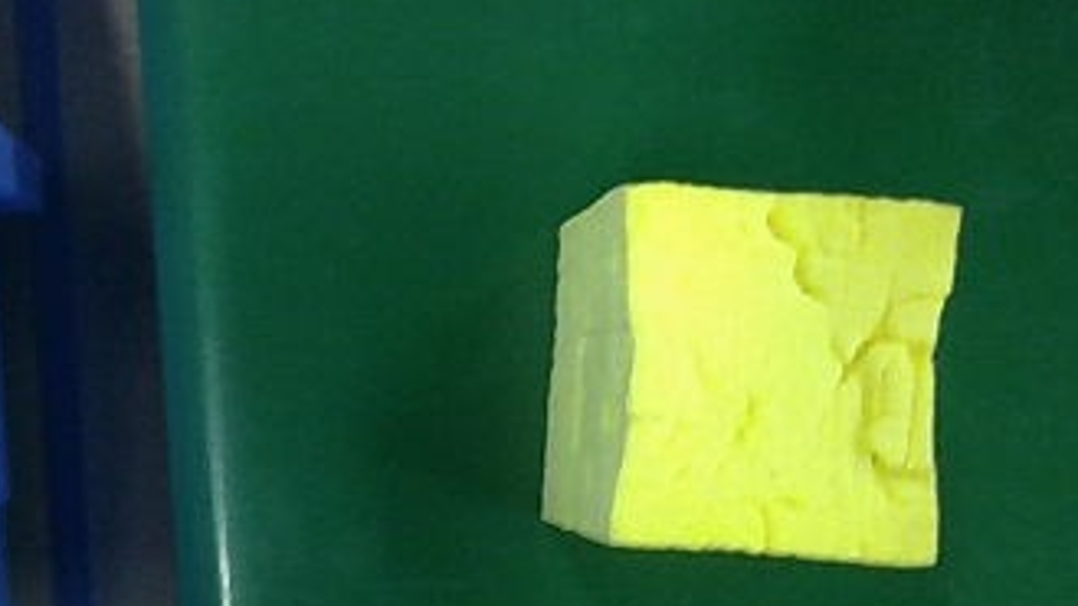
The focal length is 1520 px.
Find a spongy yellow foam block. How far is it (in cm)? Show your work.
Position in the image: (742, 371)
Edge pixels: (555, 357), (931, 385)
Size in pixels = √((931 - 555)² + (385 - 357)²) = 377 px
True size ≈ 7.0 cm
Distance from the camera = focal length × true size / size in pixels = 1520 × 7.0 / 377 = 28.2 cm
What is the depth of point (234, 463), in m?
0.310
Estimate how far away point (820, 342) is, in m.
0.266
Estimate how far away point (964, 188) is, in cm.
30.6
